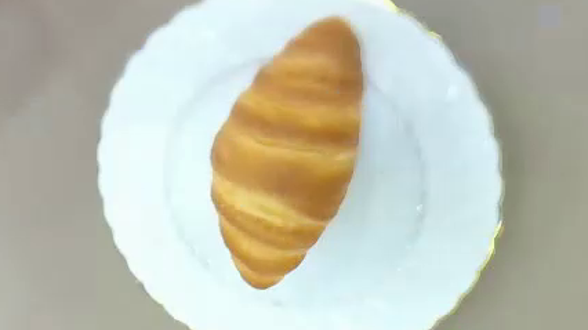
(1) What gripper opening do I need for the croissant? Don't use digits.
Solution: six centimetres
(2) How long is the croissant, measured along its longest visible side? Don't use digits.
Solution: twelve centimetres
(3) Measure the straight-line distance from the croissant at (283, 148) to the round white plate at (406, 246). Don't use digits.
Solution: ten centimetres
